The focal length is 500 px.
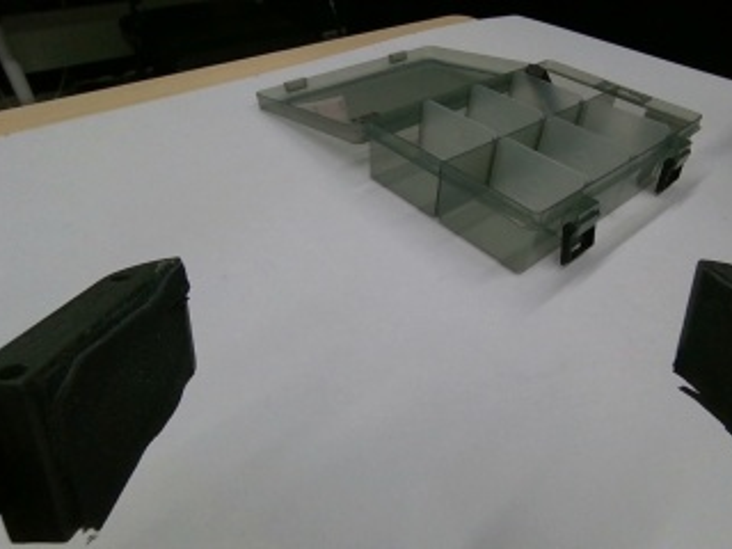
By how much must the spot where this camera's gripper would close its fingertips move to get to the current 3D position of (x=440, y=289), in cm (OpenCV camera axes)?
(2.1, 0.6, 14.1)

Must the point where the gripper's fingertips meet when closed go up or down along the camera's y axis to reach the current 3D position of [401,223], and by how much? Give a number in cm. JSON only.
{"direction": "up", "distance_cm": 3.2}

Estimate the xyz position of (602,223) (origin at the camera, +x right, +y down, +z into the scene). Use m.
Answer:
(0.147, -0.032, 0.298)

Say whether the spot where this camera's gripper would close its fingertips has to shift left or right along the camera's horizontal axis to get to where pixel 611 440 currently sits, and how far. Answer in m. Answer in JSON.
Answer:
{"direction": "right", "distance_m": 0.080}

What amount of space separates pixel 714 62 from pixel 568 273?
51.6cm

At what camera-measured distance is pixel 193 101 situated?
1.327 feet

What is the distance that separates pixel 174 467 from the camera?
0.594ft

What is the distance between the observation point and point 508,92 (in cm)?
38.4

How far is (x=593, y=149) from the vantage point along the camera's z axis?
296 mm

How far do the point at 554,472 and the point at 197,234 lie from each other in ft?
0.70

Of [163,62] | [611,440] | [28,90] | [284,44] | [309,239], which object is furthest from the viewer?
[28,90]

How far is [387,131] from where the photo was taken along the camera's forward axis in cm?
29.5

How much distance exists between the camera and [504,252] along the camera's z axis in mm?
262

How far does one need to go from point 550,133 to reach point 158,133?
0.27 m

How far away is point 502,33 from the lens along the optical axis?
1.886 ft

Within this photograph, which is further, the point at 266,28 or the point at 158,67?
the point at 266,28

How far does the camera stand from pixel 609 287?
0.26 metres

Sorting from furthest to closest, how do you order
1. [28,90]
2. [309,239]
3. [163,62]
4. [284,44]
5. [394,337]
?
[28,90], [284,44], [163,62], [309,239], [394,337]

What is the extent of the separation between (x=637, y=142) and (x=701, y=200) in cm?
6.1

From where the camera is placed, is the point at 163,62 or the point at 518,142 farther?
the point at 163,62

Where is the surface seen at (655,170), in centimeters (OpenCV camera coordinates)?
(19.3, -6.9, 31.6)

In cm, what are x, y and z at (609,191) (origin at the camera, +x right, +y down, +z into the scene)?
(14.4, -4.9, 28.3)

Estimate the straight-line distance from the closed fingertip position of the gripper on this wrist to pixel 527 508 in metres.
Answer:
0.11

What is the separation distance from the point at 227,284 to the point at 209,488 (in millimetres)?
103

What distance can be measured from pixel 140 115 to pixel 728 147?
46.3 cm

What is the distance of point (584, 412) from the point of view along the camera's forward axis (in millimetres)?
199

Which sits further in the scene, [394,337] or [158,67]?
[158,67]
